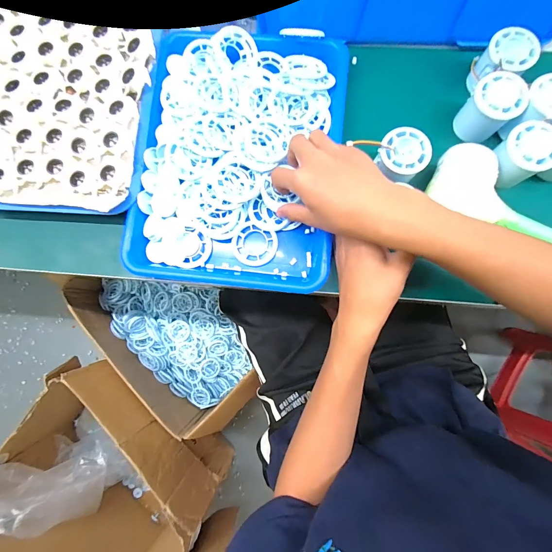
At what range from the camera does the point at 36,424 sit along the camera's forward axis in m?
0.708

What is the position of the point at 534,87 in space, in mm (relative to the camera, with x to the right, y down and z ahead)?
(291, -212, 326)

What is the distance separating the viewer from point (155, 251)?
0.366m

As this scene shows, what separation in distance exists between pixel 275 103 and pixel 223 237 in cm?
18.1

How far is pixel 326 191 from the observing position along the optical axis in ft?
0.877

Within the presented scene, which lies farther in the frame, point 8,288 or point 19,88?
point 8,288

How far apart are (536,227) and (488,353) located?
838mm

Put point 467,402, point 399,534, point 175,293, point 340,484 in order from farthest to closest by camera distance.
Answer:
point 175,293 → point 467,402 → point 340,484 → point 399,534

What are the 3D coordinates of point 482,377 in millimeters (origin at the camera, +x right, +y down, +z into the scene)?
(352, 172, 493)

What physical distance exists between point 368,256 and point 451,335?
35.5 centimetres

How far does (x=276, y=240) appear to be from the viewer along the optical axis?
36.6 centimetres

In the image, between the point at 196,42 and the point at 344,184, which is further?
the point at 196,42

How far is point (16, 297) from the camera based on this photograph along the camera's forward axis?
1144 mm

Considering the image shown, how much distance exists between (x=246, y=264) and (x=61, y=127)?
11.57 inches

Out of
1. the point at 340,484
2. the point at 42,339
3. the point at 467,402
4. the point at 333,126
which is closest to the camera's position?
the point at 340,484

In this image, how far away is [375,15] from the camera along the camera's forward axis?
36.7cm

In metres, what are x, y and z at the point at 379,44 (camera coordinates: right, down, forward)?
(0.144, -0.322, 0.404)

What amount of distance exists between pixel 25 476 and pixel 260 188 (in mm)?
908

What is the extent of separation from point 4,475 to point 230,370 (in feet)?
1.814

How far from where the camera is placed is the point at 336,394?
0.308 meters

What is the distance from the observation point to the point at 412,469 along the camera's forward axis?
0.299 meters

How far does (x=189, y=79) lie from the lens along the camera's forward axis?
37.6 centimetres
